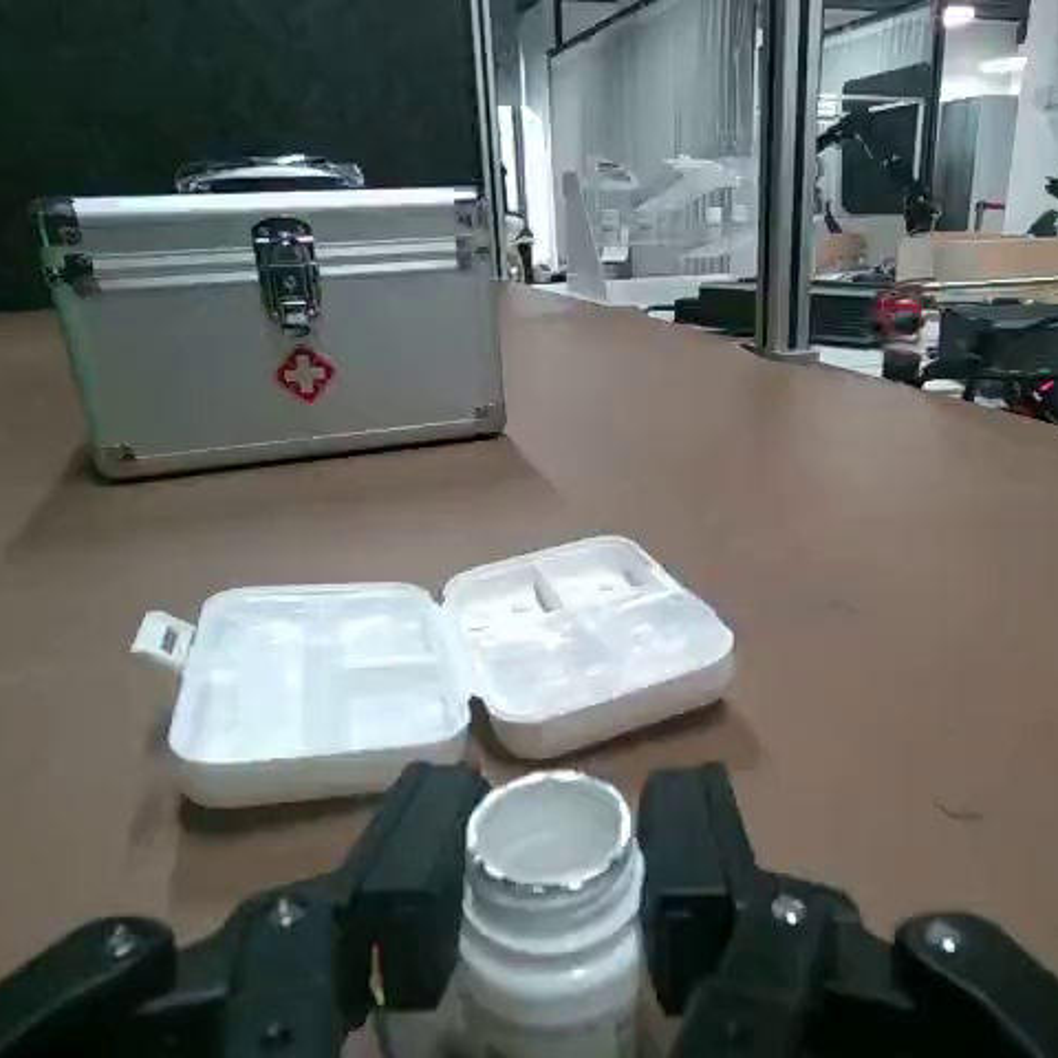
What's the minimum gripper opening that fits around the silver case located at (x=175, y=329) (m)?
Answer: I'd say 0.245 m.
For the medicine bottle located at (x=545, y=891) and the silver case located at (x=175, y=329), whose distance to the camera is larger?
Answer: My answer is the silver case.
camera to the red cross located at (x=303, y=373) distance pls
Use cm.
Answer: It's 51.3 cm away.
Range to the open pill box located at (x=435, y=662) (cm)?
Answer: Approximately 26.4 cm.
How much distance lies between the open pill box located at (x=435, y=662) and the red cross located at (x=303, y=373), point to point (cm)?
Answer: About 31.5 cm.
